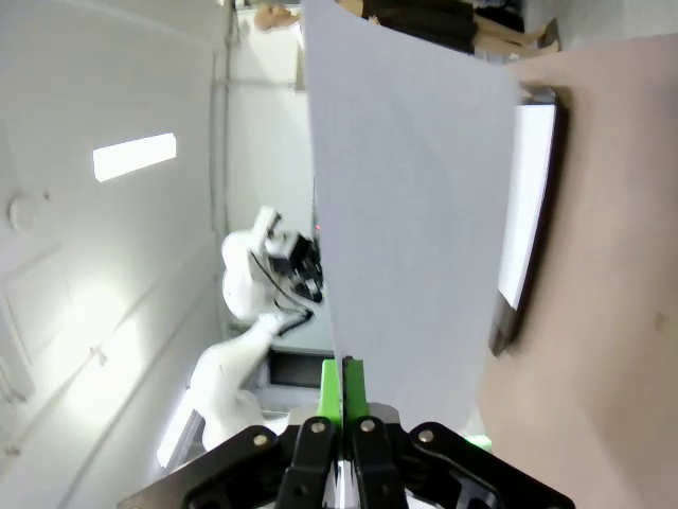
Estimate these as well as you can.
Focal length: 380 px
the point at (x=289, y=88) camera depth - 427.1 centimetres
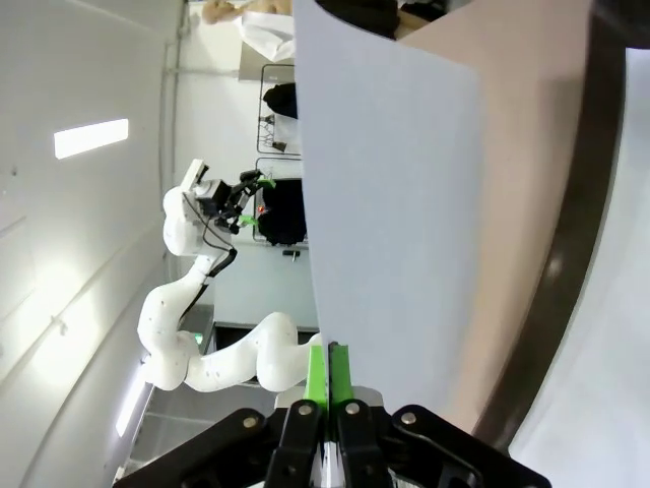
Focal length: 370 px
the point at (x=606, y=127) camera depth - 15.5 centimetres
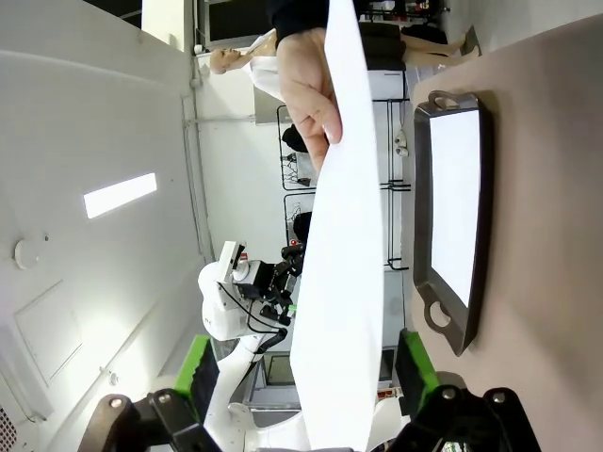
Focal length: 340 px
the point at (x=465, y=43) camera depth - 190.6 centimetres
